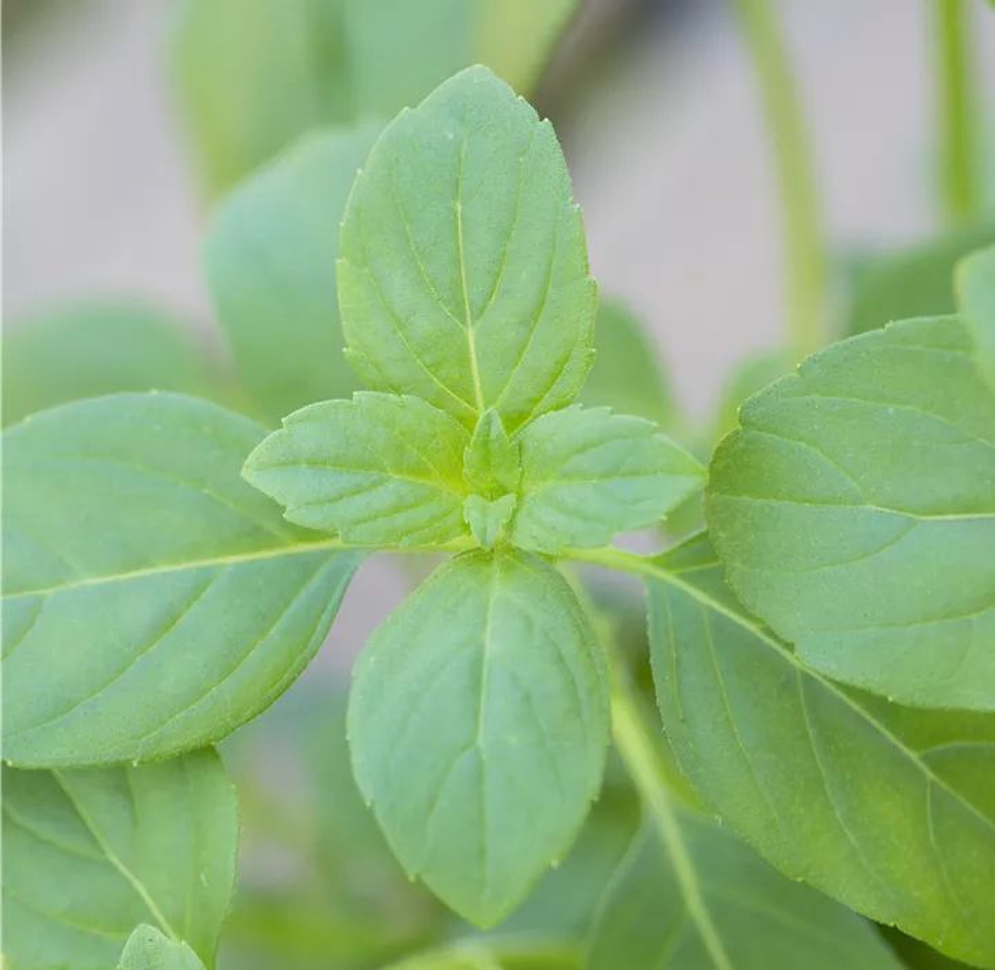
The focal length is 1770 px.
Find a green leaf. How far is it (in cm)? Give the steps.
Location: (481, 729)
Opposite edges: (470, 919), (495, 553)
Span in pixels = √((495 − 470)² + (919 − 553)²) = 367 px
Real span ≈ 2.4 cm
Distance = focal length × real span / span in pixels = 1770 × 2.4 / 367 = 11.6 cm
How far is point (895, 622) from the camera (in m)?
0.118
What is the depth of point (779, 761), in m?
0.126
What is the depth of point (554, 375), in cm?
12.5
